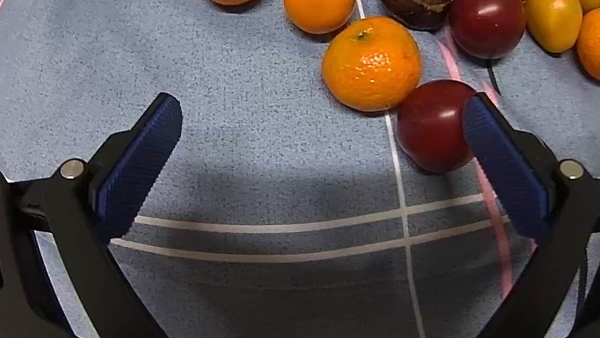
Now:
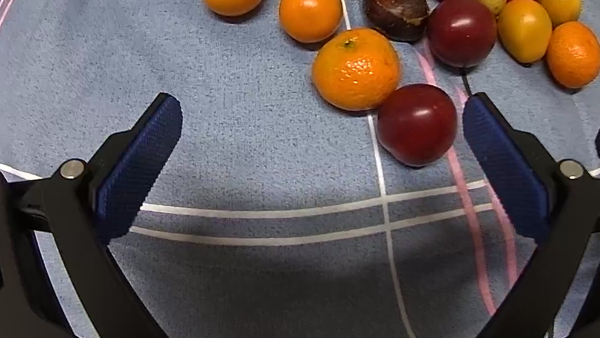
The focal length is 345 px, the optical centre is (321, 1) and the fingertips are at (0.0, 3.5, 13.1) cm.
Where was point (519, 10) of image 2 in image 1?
out of view
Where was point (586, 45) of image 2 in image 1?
out of view
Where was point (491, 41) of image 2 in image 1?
[520, 29]
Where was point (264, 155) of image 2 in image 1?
[269, 162]
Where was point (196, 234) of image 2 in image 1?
[195, 250]
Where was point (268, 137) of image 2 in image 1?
[274, 142]
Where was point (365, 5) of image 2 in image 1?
out of view
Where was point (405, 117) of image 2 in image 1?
[428, 118]
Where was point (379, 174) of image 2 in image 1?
[398, 182]
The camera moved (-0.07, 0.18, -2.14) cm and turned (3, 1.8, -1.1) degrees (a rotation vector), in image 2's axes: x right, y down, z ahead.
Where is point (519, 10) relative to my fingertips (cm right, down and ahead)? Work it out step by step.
Match in image 1: out of view, so can't triangulate
Depth by eye ~ 18.8 cm
Right of the camera ~ 12.3 cm
Down from the camera ~ 0.6 cm
Offset = (right, down, depth) - fingertips = (12.3, 0.6, 18.8) - (0.0, 3.5, 13.1) = (12.3, -2.9, 5.7) cm
Would closing now pinch that exact spot? no
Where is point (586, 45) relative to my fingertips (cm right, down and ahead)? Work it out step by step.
Match in image 1: out of view, so can't triangulate
Depth by eye ~ 16.7 cm
Right of the camera ~ 16.6 cm
Down from the camera ~ 2.8 cm
Offset = (right, down, depth) - fingertips = (16.6, 2.8, 16.7) - (0.0, 3.5, 13.1) = (16.6, -0.7, 3.6) cm
Would closing now pinch that exact spot? no
